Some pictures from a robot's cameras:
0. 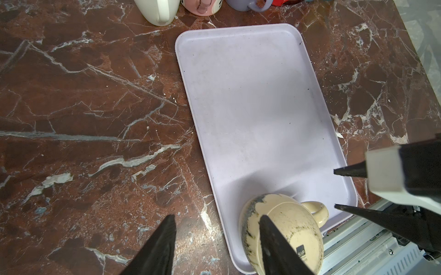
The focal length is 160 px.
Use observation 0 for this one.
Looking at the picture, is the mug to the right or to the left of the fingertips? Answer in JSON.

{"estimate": "right"}

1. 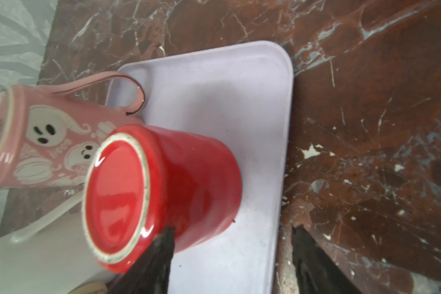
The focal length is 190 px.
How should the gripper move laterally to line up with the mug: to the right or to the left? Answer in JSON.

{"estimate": "left"}

